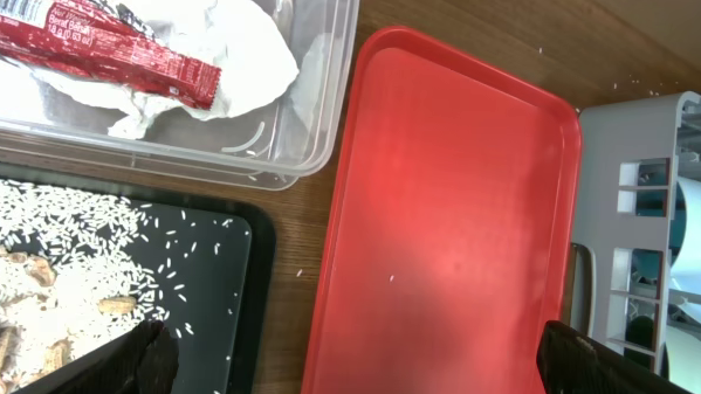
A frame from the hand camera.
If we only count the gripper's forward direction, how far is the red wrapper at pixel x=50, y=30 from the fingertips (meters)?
Approx. 0.154 m
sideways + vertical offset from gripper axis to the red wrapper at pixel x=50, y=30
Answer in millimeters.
Left: 166 mm; up: 68 mm
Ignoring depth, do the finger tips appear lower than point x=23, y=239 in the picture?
Yes
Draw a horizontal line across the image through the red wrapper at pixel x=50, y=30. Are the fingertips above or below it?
Below
